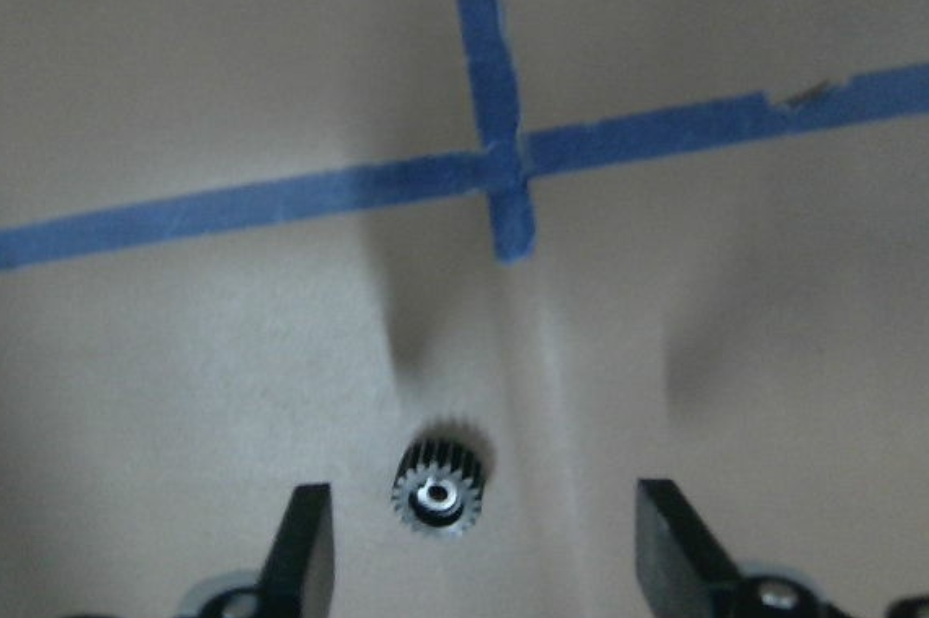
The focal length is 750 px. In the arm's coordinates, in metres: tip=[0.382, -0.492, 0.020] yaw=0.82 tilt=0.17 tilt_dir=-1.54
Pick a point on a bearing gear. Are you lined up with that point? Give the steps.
Bearing gear: pixel (438, 480)
Going straight down, the gripper lands at: (488, 464)
Error right in the picture ≈ -0.013 m
Error up in the picture ≈ -0.002 m
Picture right, in the arm's axes = (cos(yaw), sin(yaw)) = (cos(0.82), sin(0.82)) = (0.682, 0.731)
Picture up, in the arm's axes = (-sin(yaw), cos(yaw)) = (-0.731, 0.682)
Move = error right × picture right + error up × picture up = -0.013 × (0.682, 0.731) + (-0.002) × (-0.731, 0.682) = (-0.007, -0.011) m
Target = tip + move = (0.382, -0.492) + (-0.007, -0.011) = (0.375, -0.503) m
Distance to move = √((-0.007)² + (-0.011)²) = 0.013 m
Lined up (within 0.02 m)? 0.013 < 0.02, so yes
